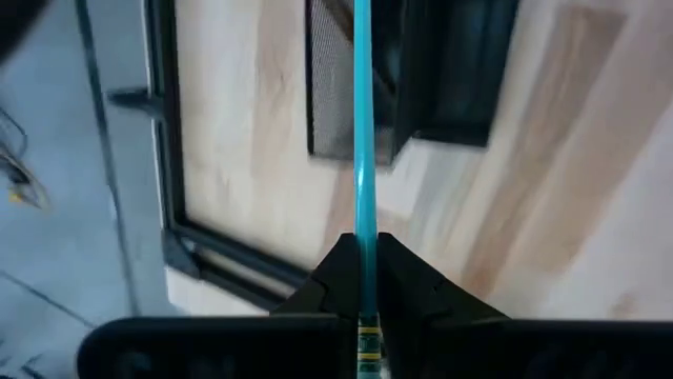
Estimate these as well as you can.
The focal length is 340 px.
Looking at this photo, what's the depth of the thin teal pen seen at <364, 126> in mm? 107
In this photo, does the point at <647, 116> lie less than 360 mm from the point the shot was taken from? yes
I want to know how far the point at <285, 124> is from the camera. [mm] 327
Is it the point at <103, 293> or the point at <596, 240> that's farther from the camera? point at <103, 293>
